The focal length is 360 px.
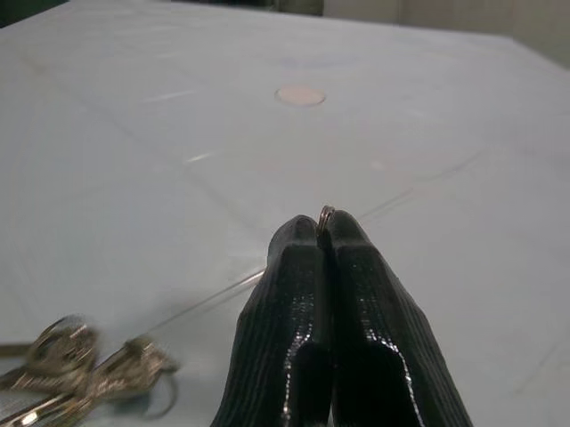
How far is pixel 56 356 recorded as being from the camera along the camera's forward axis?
0.136 metres

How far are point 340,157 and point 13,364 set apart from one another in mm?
218

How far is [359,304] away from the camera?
0.206 feet

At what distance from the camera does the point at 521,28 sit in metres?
0.863

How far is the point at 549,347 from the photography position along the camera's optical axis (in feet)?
0.505

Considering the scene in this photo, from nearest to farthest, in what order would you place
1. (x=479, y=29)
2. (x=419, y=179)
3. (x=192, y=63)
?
1. (x=419, y=179)
2. (x=192, y=63)
3. (x=479, y=29)

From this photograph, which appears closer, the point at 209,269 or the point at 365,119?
the point at 209,269

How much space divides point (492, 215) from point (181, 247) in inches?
7.40

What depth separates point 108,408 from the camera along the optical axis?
124mm

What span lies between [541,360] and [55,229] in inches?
9.31

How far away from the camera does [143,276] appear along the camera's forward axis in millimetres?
171

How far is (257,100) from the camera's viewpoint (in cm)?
34.1

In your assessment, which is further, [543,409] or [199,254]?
[199,254]

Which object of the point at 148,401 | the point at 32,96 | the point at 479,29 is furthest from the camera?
the point at 479,29

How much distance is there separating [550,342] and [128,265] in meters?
0.194

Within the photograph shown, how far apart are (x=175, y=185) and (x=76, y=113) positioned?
137 mm

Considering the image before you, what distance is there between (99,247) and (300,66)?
1.085 ft

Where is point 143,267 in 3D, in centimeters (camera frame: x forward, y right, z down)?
(17.5, -6.8, 2.8)

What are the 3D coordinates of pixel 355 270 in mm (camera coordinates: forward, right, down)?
(68, 14, 12)

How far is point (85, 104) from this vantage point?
0.311m

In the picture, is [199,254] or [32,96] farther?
[32,96]

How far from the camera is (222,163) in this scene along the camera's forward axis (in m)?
0.253

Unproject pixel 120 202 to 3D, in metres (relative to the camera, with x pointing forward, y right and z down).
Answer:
(0.212, -0.096, -0.004)
